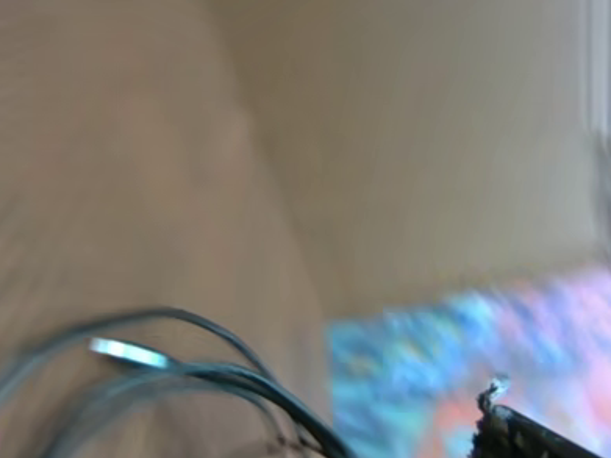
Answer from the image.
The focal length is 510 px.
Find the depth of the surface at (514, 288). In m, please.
Roughly 0.887 m
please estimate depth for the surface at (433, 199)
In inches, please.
Roughly 30.8 in
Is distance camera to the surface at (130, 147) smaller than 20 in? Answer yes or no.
Yes
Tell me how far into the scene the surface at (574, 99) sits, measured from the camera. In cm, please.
Roughly 70.3 cm
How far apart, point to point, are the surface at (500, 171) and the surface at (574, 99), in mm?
Roughly 122 mm
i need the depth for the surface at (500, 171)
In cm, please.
Roughly 75.8 cm
